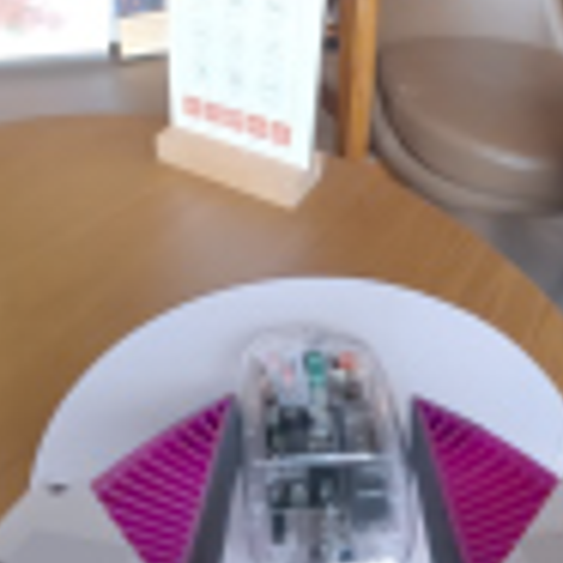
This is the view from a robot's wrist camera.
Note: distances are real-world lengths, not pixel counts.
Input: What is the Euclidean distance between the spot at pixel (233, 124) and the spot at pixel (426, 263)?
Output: 146 mm
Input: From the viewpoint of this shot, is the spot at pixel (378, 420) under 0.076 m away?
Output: nope
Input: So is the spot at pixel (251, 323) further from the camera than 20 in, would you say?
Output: nope
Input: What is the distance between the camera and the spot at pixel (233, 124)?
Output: 321 mm
